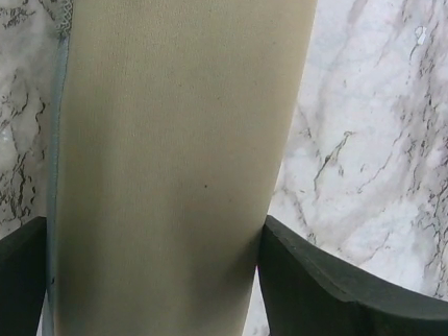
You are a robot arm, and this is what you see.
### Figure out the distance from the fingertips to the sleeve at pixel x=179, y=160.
1.5in.

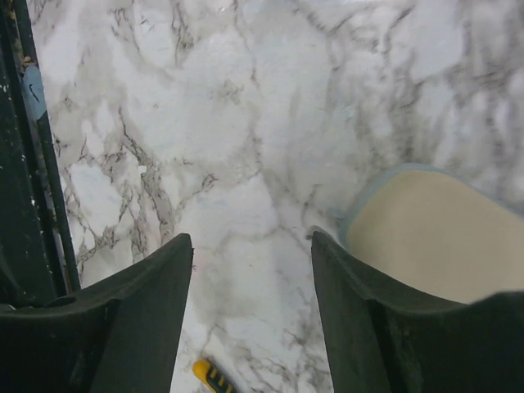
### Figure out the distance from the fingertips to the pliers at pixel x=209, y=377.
6.4in.

